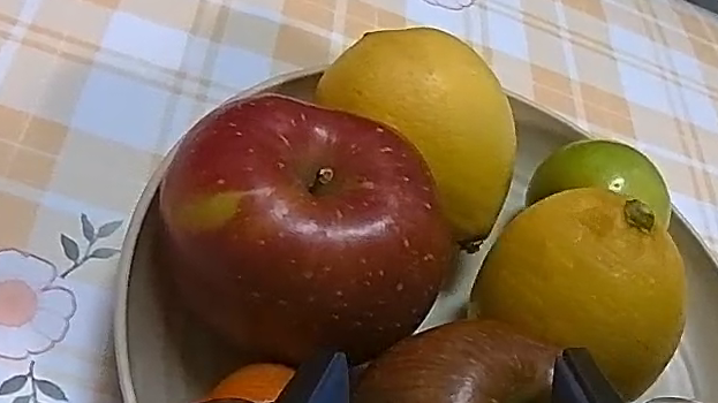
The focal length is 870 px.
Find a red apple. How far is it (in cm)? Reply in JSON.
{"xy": [304, 235], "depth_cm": 17.3}
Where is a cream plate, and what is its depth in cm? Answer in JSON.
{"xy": [171, 359], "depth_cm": 18.7}
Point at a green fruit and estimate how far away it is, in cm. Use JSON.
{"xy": [592, 161], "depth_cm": 25.6}
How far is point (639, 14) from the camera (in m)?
0.433
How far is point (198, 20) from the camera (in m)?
0.287
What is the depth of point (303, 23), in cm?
31.0
